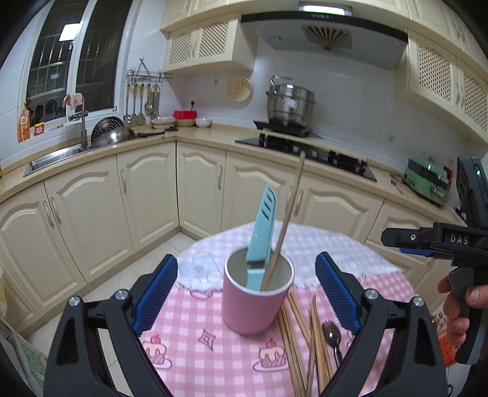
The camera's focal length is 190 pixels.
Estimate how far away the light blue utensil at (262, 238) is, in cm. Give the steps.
Physical span ≈ 2.5 cm
Endpoints: (251, 235), (271, 241)
Span in pixels = sqrt((271 - 251)^2 + (241 - 235)^2) = 21 px
Depth = focal length * physical span / span in pixels = 190 * 2.5 / 21 = 22.6 cm
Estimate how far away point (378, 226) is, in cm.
69.6
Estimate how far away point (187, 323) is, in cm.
22.0
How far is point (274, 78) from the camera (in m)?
0.906
